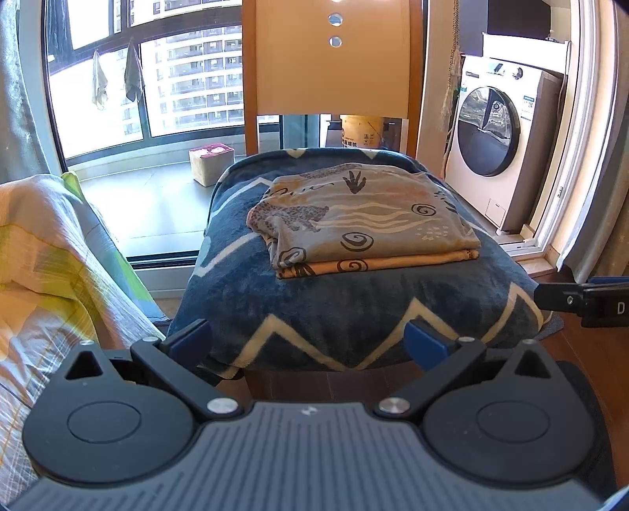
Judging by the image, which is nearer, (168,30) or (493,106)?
(493,106)

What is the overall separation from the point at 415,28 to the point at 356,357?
2.046ft

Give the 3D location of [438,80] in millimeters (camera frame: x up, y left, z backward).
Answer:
(418, -315, -579)

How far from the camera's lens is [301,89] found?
0.524 m

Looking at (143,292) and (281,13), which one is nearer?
(281,13)

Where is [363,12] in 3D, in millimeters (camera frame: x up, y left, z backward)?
(483, -110, -441)

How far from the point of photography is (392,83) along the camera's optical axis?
1.722ft

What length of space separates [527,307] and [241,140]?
2.157 metres

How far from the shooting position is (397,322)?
11.32 inches

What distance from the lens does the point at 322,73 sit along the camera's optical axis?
509 millimetres

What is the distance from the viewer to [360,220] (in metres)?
0.346

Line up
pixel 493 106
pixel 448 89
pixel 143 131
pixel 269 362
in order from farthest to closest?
pixel 143 131, pixel 493 106, pixel 448 89, pixel 269 362

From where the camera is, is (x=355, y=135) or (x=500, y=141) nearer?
(x=500, y=141)

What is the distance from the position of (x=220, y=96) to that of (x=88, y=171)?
50.17 inches

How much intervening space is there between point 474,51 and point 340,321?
5.882 ft

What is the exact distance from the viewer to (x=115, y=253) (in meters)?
0.503

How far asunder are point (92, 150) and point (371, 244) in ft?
8.151

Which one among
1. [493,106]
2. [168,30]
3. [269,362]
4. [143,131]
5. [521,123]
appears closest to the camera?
[269,362]

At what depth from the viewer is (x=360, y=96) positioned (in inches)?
21.23

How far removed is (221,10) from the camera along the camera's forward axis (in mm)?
1427

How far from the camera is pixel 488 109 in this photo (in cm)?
113.2

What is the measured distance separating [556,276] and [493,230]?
1.399 ft

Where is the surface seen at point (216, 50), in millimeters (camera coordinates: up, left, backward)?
(1438, 662, -1665)
